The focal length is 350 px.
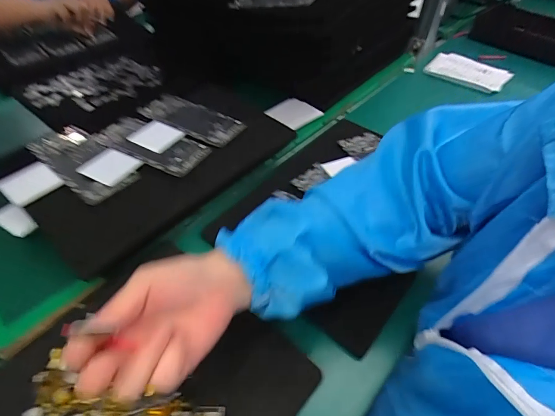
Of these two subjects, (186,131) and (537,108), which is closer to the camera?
(537,108)

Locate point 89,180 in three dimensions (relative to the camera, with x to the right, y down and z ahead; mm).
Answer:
(-237, -35, 437)

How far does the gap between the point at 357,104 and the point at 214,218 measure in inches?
14.61

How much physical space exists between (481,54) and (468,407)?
80.3cm

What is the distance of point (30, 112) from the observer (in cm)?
64.7

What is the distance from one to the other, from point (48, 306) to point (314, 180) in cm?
36.8

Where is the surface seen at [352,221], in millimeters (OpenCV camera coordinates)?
(66, 12, 303)

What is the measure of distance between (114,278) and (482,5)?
3.994 feet

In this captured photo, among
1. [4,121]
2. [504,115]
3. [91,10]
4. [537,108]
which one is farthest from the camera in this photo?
[91,10]

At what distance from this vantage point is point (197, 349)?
254 millimetres

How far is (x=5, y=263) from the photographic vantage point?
401 mm

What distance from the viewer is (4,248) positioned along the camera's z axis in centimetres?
40.9

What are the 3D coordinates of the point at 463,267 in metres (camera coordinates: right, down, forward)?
(0.170, 0.054, 0.315)

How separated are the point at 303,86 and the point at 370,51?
168mm

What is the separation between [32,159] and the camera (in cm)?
46.2

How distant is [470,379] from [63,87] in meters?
0.80

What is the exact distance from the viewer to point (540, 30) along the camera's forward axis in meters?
0.83

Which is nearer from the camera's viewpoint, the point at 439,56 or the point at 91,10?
the point at 439,56

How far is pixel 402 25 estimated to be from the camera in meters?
0.72

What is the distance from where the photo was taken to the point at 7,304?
0.38 m

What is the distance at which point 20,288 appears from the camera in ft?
1.28

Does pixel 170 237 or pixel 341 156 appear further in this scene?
pixel 341 156

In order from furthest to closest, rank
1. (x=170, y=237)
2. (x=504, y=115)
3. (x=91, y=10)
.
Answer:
(x=91, y=10) → (x=170, y=237) → (x=504, y=115)
